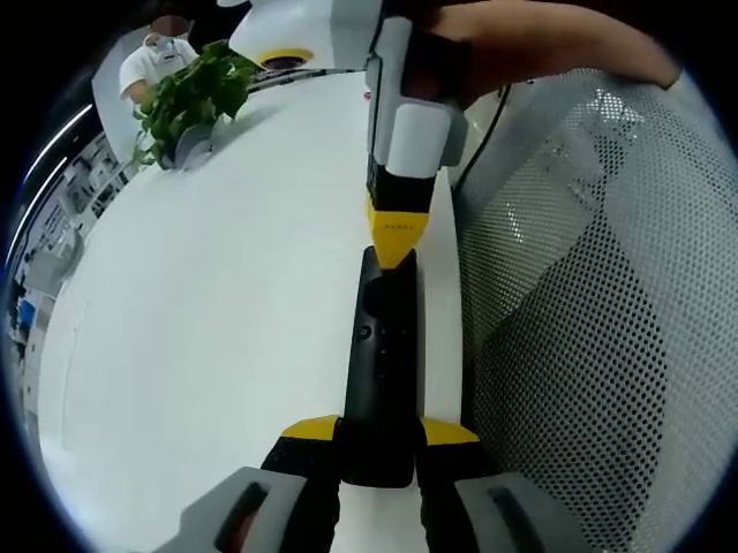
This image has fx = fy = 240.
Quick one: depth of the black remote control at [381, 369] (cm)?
around 12.6 cm

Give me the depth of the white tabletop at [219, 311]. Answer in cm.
around 16.5 cm

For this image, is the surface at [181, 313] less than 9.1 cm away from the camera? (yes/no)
no

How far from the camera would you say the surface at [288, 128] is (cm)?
around 37.2 cm

